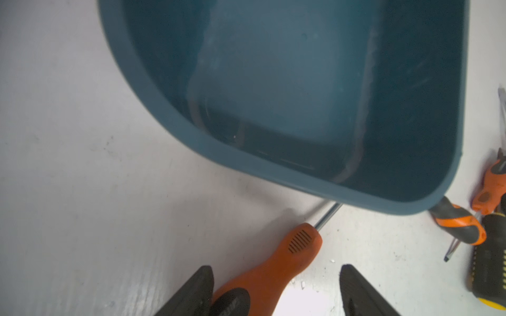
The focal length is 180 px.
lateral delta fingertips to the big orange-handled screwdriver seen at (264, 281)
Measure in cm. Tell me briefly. Best guess: 0.1cm left.
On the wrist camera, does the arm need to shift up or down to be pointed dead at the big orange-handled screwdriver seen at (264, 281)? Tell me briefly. Down, as the camera sees it.
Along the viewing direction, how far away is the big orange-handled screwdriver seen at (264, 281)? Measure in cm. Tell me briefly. About 10.7cm.
